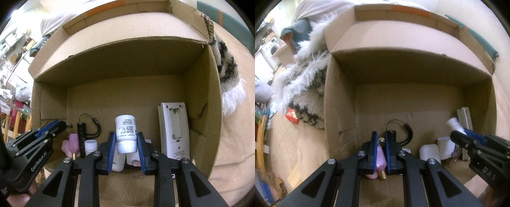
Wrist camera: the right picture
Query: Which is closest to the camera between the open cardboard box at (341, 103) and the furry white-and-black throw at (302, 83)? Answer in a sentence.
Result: Of the open cardboard box at (341, 103) and the furry white-and-black throw at (302, 83), the camera is closer to the open cardboard box.
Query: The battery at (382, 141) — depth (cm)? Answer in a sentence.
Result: Along the camera's viewing axis, the battery at (382, 141) is 16.9 cm out.
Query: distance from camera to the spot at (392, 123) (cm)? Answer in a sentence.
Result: The estimated depth of the spot at (392, 123) from the camera is 17.8 cm.
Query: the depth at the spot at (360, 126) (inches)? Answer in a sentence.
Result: The distance from the camera to the spot at (360, 126) is 6.9 in.
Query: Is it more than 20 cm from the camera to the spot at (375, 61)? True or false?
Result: False
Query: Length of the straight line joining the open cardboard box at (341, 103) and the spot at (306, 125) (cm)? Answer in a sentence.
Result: The open cardboard box at (341, 103) and the spot at (306, 125) are 17.6 cm apart.
